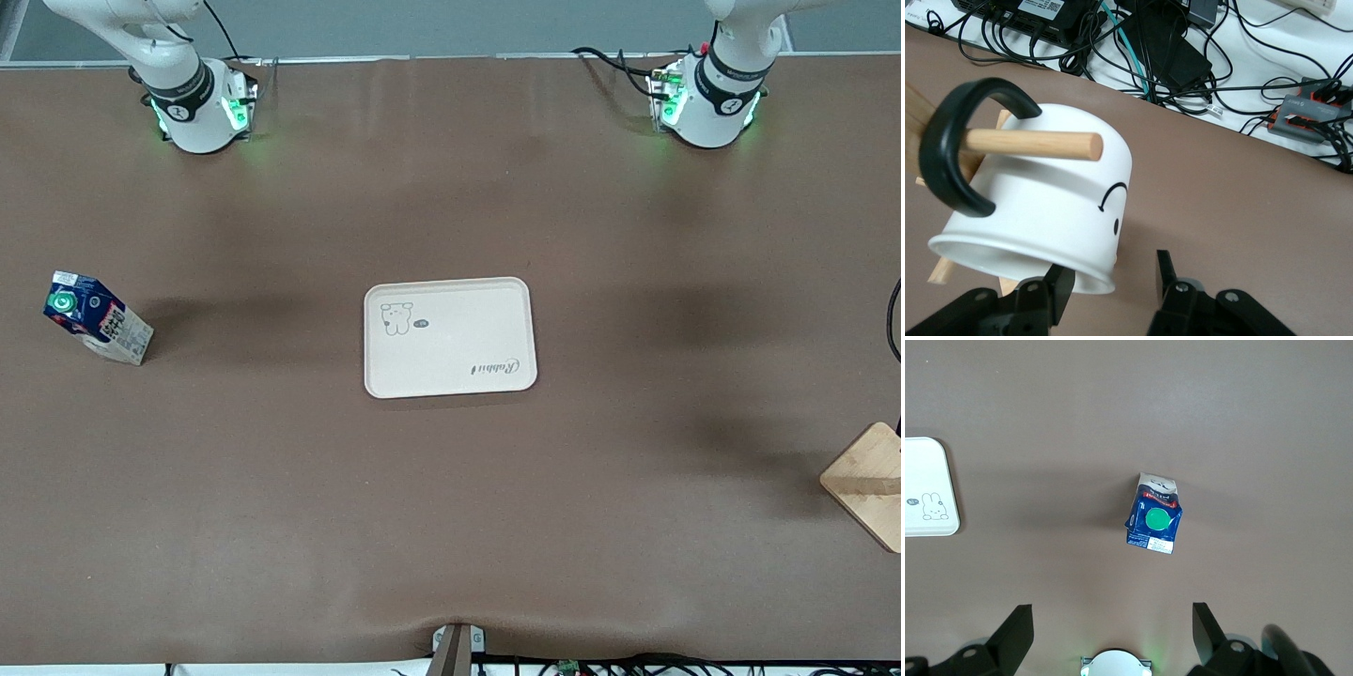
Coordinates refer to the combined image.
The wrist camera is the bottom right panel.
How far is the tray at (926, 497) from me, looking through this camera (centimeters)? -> 60 centimeters.
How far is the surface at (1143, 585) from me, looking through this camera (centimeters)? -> 65 centimeters.
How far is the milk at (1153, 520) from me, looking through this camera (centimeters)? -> 39 centimeters.
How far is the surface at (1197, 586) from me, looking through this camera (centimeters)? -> 65 centimeters.
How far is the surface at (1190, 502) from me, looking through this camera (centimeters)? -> 59 centimeters.
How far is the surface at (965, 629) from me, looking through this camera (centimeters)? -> 70 centimeters.
